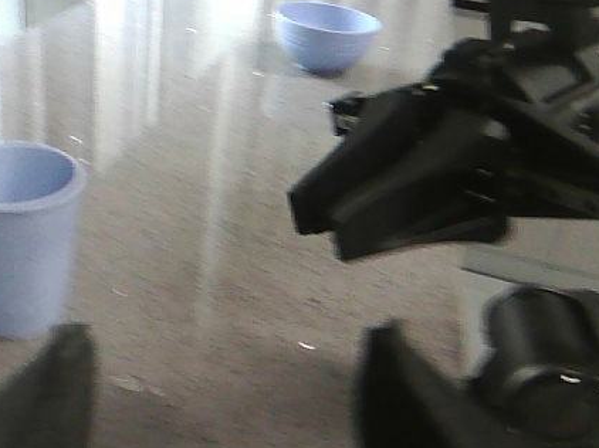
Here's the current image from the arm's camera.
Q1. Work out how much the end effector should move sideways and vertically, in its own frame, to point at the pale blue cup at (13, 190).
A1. Move the gripper 14.0cm left and 10.1cm down.

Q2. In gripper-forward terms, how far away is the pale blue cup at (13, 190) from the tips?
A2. 33.9cm ahead.

